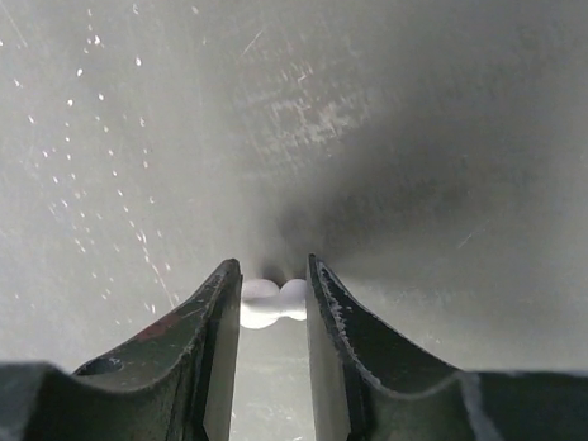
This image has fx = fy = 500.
From the look of it, point (152, 3) is 13.6 cm from the camera.
The distance between the lens and point (316, 27) is 11.6 cm.
Point (245, 51) is at a depth of 12.9 cm.
As the crow flies, point (488, 132) to point (236, 55) is 6.7 cm.
Point (99, 265) appears at a camera distance of 22.7 cm.
Measured from the camera, point (236, 55) is 13.1 cm away.
The camera sees point (488, 132) at a depth of 10.8 cm.
